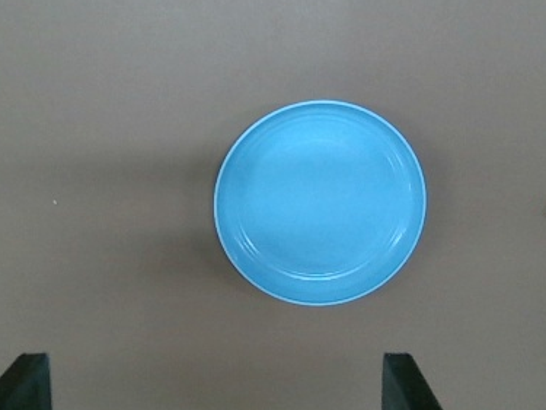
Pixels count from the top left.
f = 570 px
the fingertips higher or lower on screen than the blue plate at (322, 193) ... lower
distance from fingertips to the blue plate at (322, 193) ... 382 mm
